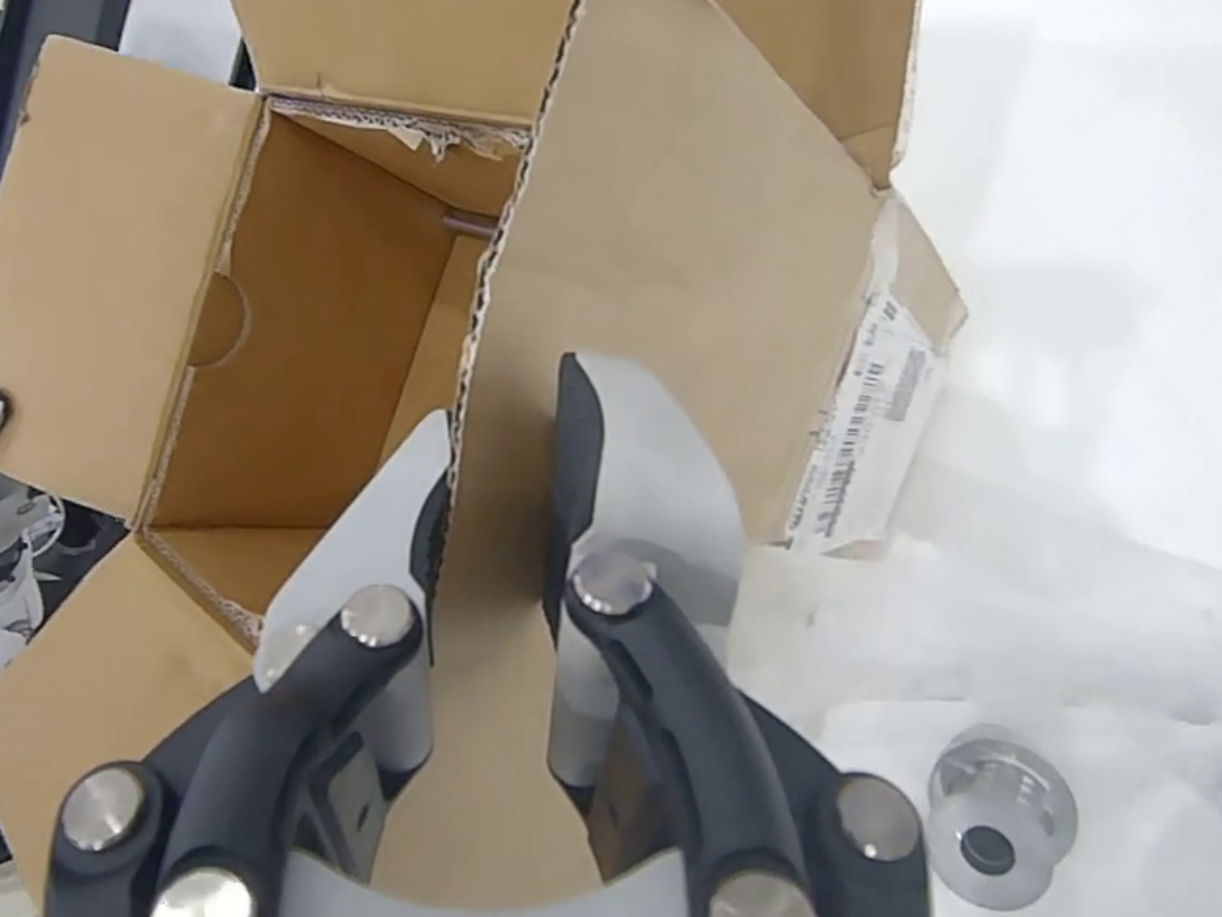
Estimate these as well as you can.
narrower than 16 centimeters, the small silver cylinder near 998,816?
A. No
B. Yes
B
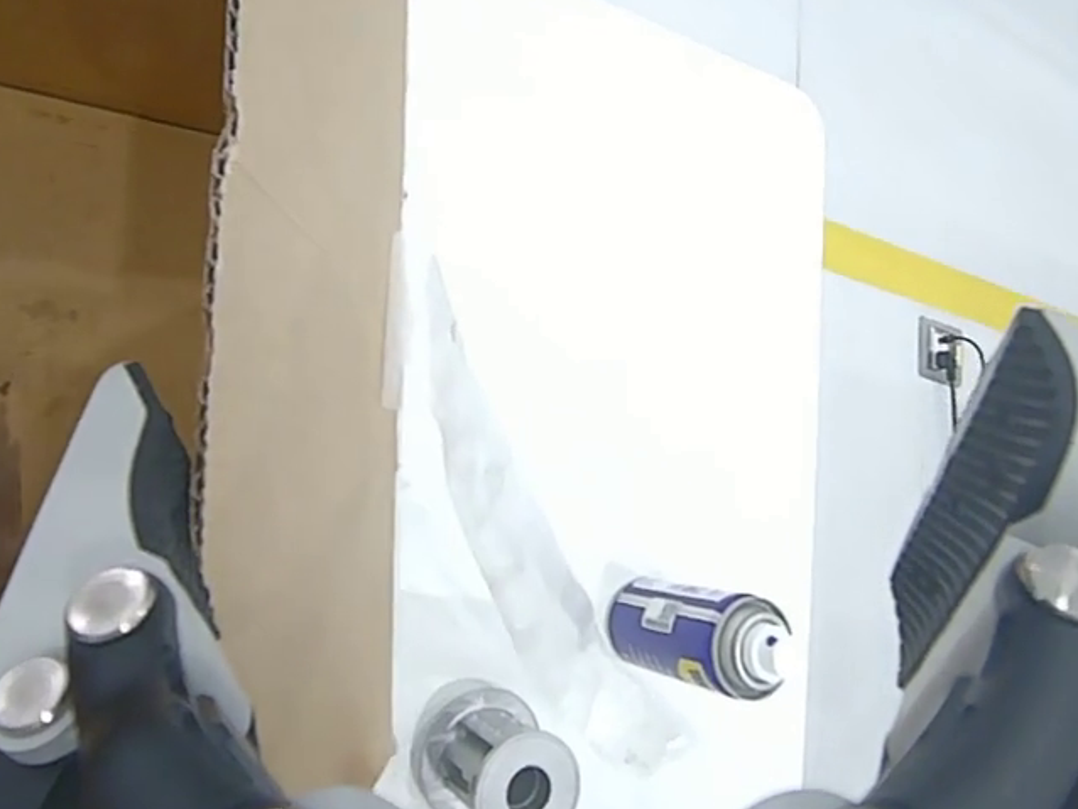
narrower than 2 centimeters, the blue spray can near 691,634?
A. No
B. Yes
A
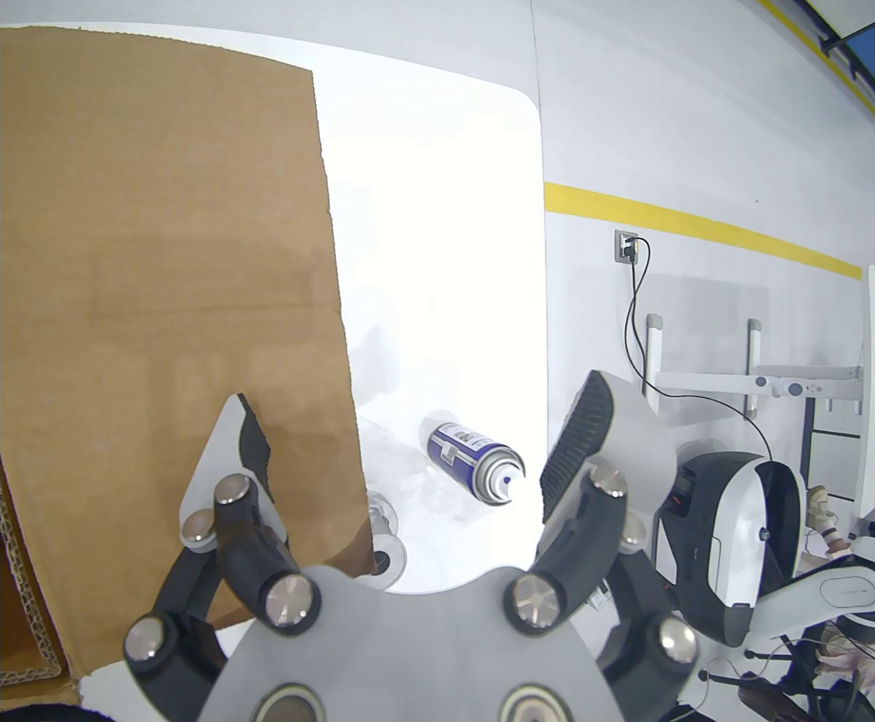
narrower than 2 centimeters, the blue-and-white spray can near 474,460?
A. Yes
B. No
B
